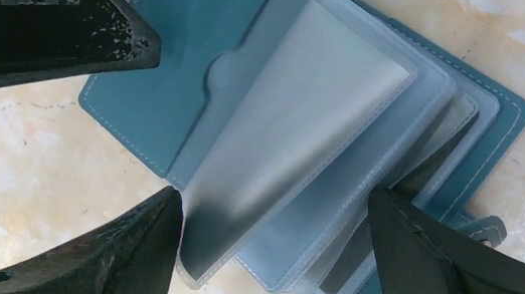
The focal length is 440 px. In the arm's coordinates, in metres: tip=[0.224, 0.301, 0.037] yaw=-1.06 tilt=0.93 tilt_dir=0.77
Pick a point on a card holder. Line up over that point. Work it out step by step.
Card holder: pixel (194, 3)
Spot straight below the gripper: (277, 196)
Offset right in the picture ≈ -0.042 m
Offset up in the picture ≈ 0.075 m
Picture right, in the arm's axes = (cos(yaw), sin(yaw)) = (cos(-1.06), sin(-1.06)) = (0.489, -0.872)
Picture up, in the arm's axes = (-sin(yaw), cos(yaw)) = (0.872, 0.489)
Move = offset right * picture right + offset up * picture up = -0.042 * (0.489, -0.872) + 0.075 * (0.872, 0.489) = (0.045, 0.073) m
Goal = tip + move = (0.224, 0.301) + (0.045, 0.073) = (0.269, 0.374) m
Length of the move = sqrt(0.045^2 + 0.073^2) = 0.086 m
Already lined up (within 0.02 m)? 0.086 >= 0.02, so no
